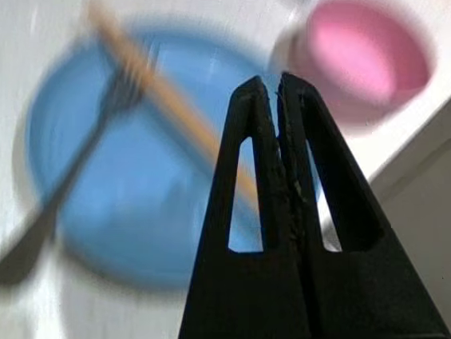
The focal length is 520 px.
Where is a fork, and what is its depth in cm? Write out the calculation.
Location: (122, 95)
Endpoints: (4, 286), (133, 78)
Apparent span = √((133 − 4)² + (286 − 78)²) = 245 px
Physical span ≈ 16.2 cm
Distance from the camera = focal length × physical span / apparent span = 520 × 16.2 / 245 = 34.4 cm
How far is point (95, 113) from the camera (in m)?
0.360
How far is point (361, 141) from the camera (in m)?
0.427
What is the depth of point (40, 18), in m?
0.407
